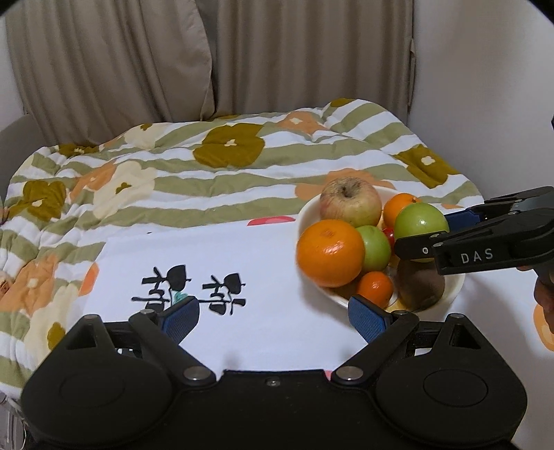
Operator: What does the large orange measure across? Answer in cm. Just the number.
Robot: 5.8
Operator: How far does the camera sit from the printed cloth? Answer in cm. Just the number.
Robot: 29.1
